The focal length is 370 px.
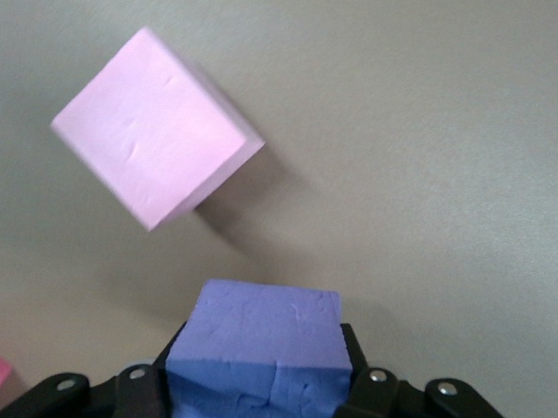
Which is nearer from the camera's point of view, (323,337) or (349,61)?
(323,337)

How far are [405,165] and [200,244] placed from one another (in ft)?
0.425

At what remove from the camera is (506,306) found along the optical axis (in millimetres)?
211

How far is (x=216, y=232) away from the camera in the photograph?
0.222 metres

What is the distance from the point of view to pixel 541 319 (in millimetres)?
210

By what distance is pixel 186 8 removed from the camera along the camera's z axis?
0.669ft

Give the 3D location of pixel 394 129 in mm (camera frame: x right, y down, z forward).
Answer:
(65, -44, 202)

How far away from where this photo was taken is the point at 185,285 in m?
0.229

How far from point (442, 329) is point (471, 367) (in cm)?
3.1

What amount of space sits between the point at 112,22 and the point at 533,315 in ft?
0.978

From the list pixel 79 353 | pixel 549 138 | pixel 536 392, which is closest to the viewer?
pixel 549 138

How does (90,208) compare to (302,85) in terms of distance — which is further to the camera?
(90,208)

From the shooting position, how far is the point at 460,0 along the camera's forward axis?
189mm

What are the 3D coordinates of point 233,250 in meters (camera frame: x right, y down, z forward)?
(-0.028, 0.025, 0.222)

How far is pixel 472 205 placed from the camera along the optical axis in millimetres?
204

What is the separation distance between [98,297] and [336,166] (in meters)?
0.171

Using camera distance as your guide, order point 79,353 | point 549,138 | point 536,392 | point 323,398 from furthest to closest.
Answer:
point 79,353 > point 536,392 > point 549,138 > point 323,398

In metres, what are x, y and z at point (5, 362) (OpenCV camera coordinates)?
(-0.184, 0.104, 0.249)

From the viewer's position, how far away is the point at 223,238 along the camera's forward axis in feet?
0.727

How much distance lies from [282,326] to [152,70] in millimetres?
117

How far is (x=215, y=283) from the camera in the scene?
171mm

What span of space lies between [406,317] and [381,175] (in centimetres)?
8.8
